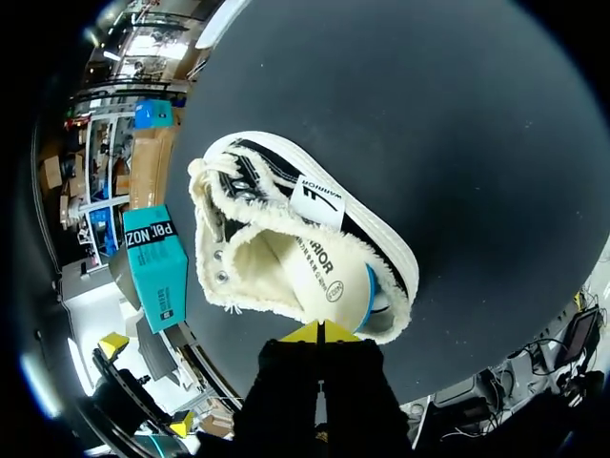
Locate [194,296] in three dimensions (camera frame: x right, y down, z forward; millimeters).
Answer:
(-319, 140, 439)

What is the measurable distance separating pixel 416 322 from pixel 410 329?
1.1 centimetres

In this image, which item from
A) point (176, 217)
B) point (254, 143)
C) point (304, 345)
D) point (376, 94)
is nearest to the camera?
point (304, 345)

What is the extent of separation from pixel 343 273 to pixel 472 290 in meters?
0.109

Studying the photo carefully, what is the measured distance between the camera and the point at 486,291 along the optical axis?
0.114 m

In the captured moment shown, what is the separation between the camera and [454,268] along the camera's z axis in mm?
128

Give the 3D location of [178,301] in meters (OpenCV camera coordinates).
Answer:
(-0.419, 0.179, 0.480)

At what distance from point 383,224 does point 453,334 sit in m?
0.119

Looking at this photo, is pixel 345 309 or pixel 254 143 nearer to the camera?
pixel 345 309

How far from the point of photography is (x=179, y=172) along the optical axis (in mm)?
365

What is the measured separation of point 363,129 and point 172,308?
0.658m

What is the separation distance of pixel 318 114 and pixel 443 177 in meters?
0.124

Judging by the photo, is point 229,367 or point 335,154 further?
point 229,367

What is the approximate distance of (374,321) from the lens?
0.133 m

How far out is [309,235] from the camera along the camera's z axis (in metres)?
0.112

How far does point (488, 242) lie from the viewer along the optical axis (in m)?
0.109

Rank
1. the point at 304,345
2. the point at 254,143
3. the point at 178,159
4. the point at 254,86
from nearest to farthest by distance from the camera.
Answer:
the point at 304,345, the point at 254,143, the point at 254,86, the point at 178,159

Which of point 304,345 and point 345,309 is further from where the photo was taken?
point 345,309

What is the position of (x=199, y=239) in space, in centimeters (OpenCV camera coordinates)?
(-9.1, -0.2, 13.7)

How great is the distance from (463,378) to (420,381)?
5.0 centimetres

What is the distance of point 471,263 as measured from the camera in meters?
0.120

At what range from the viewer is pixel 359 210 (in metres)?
0.146

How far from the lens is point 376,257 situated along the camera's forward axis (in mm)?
121
